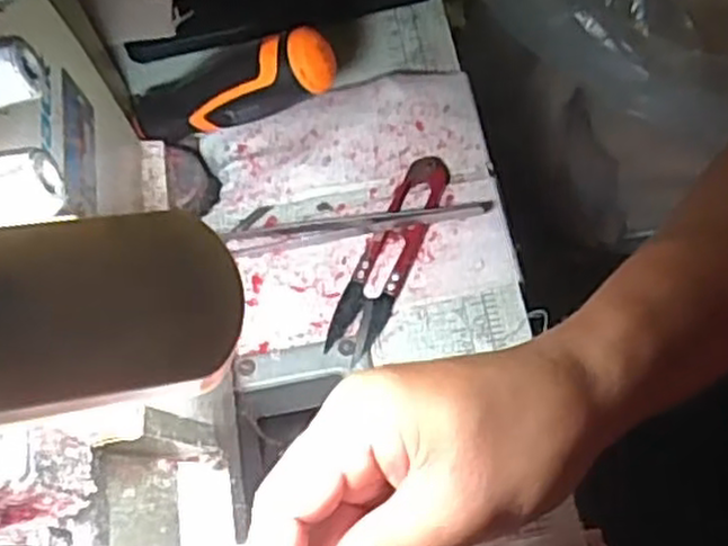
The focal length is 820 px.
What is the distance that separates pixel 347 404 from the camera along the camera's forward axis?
22.7cm

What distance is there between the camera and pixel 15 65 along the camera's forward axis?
0.652 ft

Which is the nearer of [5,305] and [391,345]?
[5,305]

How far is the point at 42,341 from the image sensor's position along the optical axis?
13.6 cm

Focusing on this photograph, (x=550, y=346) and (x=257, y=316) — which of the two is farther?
(x=257, y=316)

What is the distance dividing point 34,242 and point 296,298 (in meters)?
0.23

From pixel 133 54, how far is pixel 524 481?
12.36 inches

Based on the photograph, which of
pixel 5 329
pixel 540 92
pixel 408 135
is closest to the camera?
pixel 5 329

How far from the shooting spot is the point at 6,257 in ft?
0.46

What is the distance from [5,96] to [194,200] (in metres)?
0.20

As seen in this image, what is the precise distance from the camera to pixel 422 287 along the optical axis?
37.8 centimetres

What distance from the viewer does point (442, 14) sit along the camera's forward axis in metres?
0.44

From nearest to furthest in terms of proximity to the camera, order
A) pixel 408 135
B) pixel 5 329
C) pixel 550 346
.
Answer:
pixel 5 329, pixel 550 346, pixel 408 135

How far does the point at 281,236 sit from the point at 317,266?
0.084 ft

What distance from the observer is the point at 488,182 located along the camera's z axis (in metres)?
0.40

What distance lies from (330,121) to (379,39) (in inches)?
2.76

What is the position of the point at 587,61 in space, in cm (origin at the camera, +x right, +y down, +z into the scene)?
(11.6, -10.9, 41.8)

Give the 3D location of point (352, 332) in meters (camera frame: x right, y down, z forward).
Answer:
(-0.005, 0.027, 0.371)

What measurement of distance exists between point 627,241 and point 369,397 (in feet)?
1.37

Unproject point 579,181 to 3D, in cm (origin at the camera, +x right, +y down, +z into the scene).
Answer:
(15.6, -6.6, 58.6)

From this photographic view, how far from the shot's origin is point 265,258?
38.3cm

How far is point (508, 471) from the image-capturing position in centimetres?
21.9

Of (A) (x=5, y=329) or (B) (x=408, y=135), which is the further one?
(B) (x=408, y=135)
